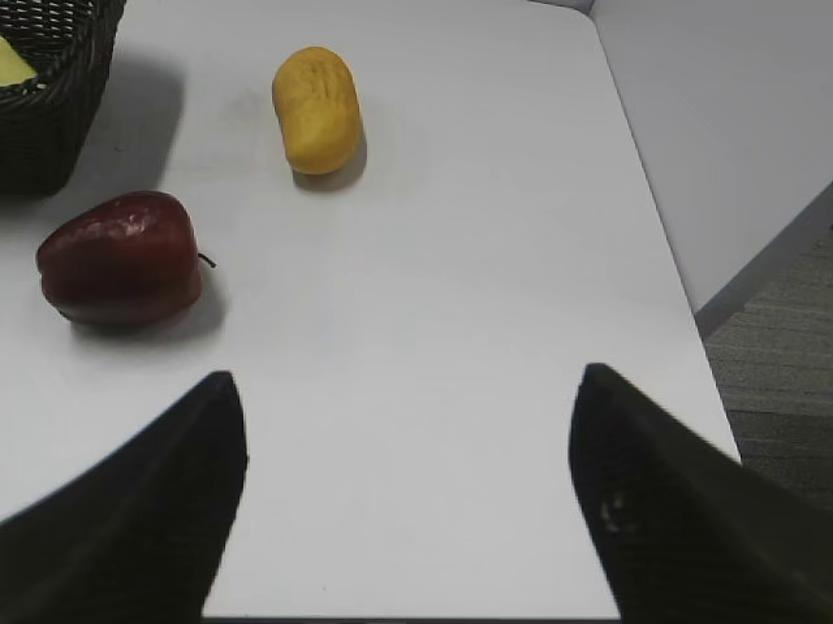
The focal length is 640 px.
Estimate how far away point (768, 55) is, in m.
0.424
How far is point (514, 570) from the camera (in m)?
0.331
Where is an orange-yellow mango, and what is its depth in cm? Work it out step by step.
Location: (316, 108)
Endpoints: (279, 124), (360, 105)
Size in pixels = √((360 - 279)² + (124 - 105)²) = 83 px
True size ≈ 6.4 cm
Depth = focal length × true size / size in pixels = 640 × 6.4 / 83 = 49.3 cm
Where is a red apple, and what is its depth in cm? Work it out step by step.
Location: (120, 258)
Endpoints: (101, 204), (138, 328)
Size in pixels = √((138 - 101)² + (328 - 204)²) = 129 px
True size ≈ 7.4 cm
Depth = focal length × true size / size in pixels = 640 × 7.4 / 129 = 36.7 cm
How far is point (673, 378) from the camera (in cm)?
42.3
